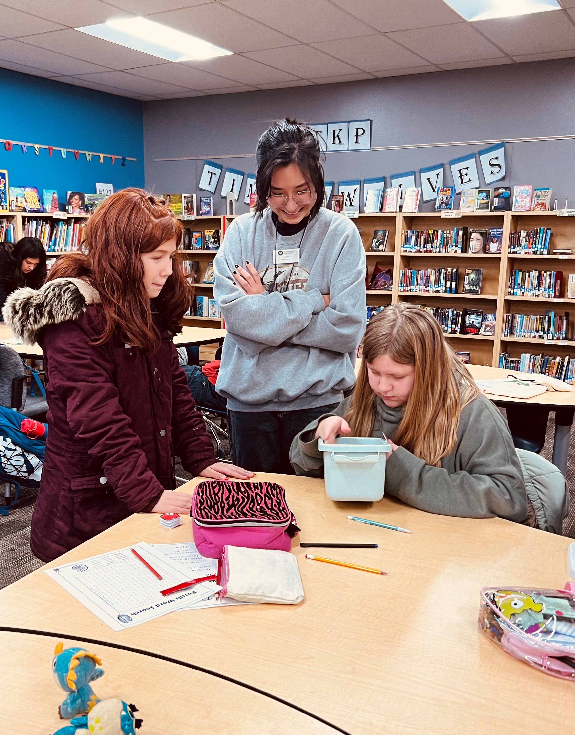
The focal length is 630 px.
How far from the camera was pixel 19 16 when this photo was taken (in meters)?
4.55

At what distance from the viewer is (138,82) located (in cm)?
659

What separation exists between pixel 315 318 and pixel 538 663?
109cm

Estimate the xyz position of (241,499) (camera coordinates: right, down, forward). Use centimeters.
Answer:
(-10, 28, 132)

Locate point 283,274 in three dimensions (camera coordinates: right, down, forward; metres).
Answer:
(-0.01, -0.28, 1.88)

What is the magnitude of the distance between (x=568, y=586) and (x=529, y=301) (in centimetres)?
519

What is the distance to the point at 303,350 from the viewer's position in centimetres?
183

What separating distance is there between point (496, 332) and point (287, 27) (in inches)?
124

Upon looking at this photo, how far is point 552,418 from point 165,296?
178 inches

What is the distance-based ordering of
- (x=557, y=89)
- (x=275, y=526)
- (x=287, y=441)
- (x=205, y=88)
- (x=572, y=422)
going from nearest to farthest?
(x=275, y=526)
(x=287, y=441)
(x=572, y=422)
(x=557, y=89)
(x=205, y=88)

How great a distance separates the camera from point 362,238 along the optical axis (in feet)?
21.8

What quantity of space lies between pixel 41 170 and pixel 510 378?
549 cm

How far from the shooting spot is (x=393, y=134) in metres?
6.27

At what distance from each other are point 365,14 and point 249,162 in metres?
2.85

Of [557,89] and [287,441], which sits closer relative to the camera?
[287,441]

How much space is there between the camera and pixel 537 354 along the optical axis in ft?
19.3

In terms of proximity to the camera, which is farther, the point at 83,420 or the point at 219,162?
the point at 219,162

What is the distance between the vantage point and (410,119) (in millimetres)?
6160

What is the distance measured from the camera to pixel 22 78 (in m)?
6.32

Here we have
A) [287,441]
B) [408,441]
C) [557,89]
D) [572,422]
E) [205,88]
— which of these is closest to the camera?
[408,441]

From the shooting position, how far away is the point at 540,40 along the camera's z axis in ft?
16.1

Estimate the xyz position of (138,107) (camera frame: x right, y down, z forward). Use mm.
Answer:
(-1793, -3125, 7590)
